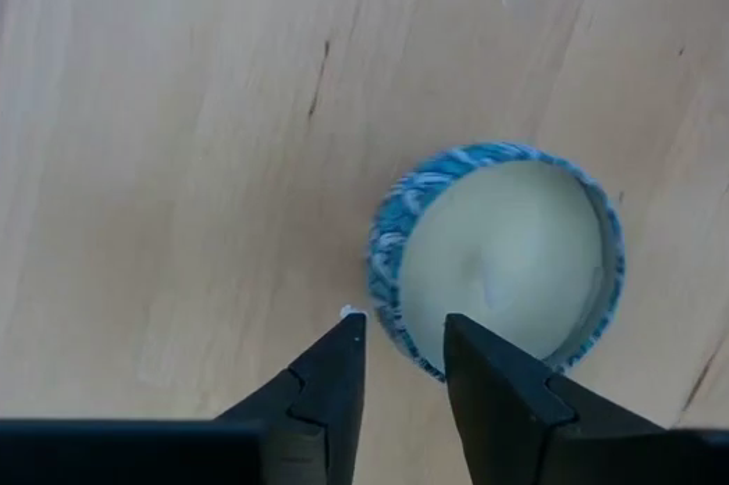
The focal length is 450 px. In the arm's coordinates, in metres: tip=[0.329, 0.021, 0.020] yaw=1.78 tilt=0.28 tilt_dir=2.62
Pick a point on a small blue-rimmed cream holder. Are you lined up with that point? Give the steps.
Small blue-rimmed cream holder: pixel (415, 192)
Going straight down, the gripper lands at: (402, 331)
Error right in the image ≈ 0.002 m
Error up in the image ≈ 0.033 m
Image right, in the arm's axes = (cos(yaw), sin(yaw)) = (cos(1.78), sin(1.78)) = (-0.208, 0.978)
Image up, in the arm's axes = (-sin(yaw), cos(yaw)) = (-0.978, -0.208)
Move = error right × image right + error up × image up = 0.002 × (-0.208, 0.978) + 0.033 × (-0.978, -0.208) = (-0.033, -0.005) m
Goal = tip + move = (0.329, 0.021) + (-0.033, -0.005) = (0.296, 0.016) m
Distance to move = √((-0.033)² + (-0.005)²) = 0.033 m
Lined up (within 0.02 m)? 0.033 ≥ 0.02, so no
